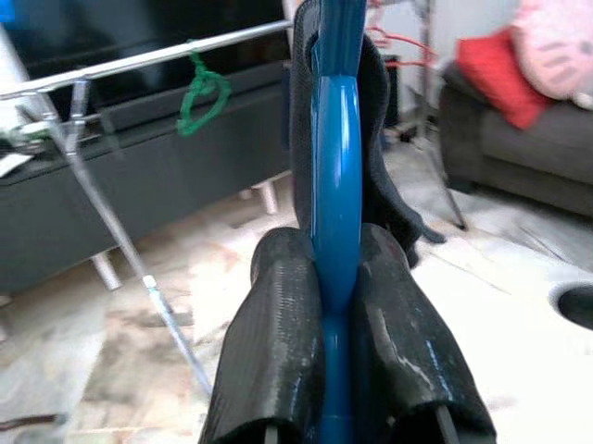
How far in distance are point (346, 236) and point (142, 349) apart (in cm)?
123.8

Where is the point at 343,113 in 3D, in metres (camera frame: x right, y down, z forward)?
(0.009, -0.022, 0.078)

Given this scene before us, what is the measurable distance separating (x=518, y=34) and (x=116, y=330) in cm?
163.1

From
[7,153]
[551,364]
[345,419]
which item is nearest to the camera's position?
[345,419]

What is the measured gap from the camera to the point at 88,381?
3.492ft

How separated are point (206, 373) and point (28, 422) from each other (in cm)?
43.2

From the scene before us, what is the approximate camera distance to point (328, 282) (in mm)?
74

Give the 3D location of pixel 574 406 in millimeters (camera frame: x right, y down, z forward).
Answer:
(622, 421, 837)

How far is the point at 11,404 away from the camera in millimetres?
1034

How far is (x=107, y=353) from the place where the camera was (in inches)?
44.91

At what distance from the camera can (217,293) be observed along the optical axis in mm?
1308

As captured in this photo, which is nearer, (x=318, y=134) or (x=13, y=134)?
(x=318, y=134)

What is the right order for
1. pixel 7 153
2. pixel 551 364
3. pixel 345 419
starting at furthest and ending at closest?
1. pixel 7 153
2. pixel 551 364
3. pixel 345 419

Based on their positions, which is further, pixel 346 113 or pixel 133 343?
pixel 133 343

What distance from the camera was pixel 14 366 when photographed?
3.776 ft

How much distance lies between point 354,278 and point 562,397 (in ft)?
3.48

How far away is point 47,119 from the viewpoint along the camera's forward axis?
2.365 feet

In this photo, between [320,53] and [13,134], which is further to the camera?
[13,134]

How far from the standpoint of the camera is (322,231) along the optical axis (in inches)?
2.96

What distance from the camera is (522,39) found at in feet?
3.87

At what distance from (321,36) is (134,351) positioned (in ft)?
4.12

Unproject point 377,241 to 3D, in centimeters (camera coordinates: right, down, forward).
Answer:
(1.8, 0.5, 8.5)
